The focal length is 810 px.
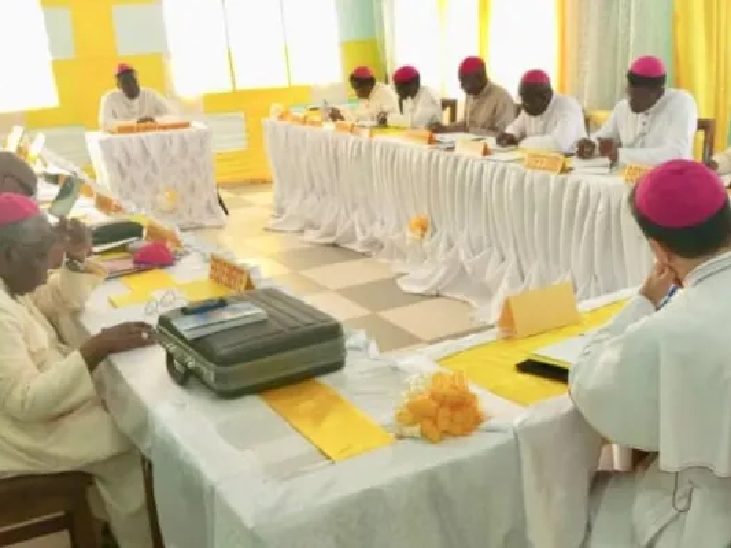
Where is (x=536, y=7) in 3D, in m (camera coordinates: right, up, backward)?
(1.34, 2.08, -6.29)

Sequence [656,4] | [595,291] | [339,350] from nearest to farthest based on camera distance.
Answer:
[339,350], [595,291], [656,4]

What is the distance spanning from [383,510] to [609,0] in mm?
5212

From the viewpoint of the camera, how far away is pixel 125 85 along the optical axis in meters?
6.90

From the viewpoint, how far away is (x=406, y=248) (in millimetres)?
5006

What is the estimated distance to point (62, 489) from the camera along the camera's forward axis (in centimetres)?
197

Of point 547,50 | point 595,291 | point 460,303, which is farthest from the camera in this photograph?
point 547,50

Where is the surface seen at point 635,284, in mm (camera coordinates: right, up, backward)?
(1104, -42, -3298)

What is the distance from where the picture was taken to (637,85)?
407 centimetres

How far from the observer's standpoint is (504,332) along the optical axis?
1865 mm

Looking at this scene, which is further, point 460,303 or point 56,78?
point 56,78

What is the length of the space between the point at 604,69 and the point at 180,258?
4.11m

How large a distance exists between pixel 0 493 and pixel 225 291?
799 mm

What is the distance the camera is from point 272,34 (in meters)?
8.41

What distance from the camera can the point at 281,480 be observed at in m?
1.32

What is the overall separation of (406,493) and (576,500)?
368 mm

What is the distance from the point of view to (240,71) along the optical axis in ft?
27.6

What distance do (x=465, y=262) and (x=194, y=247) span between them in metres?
1.88

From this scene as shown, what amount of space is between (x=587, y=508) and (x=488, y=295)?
2815 millimetres

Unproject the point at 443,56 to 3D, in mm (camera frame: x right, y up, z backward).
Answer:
(740, 2057, -7648)

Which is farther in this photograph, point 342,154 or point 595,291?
point 342,154

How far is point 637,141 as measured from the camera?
4.32 meters

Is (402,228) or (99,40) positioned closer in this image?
(402,228)
